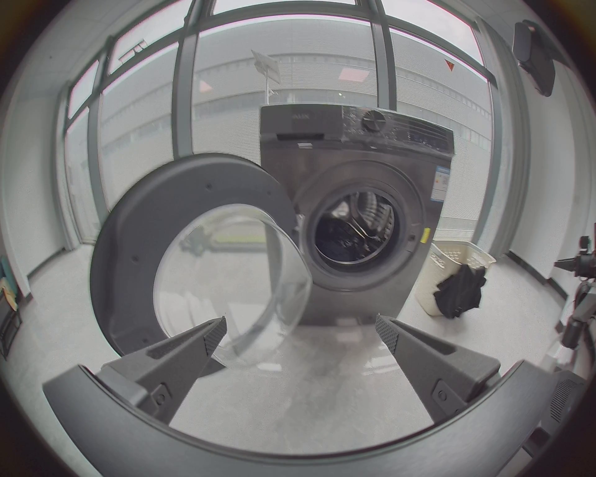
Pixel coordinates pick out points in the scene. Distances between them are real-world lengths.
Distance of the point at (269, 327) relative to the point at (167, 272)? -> Looks like 261 millimeters.
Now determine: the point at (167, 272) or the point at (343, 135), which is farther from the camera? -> That would be the point at (343, 135).
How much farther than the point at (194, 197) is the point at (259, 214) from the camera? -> That's about 110 millimeters.
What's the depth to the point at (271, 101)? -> 897 millimeters or so.
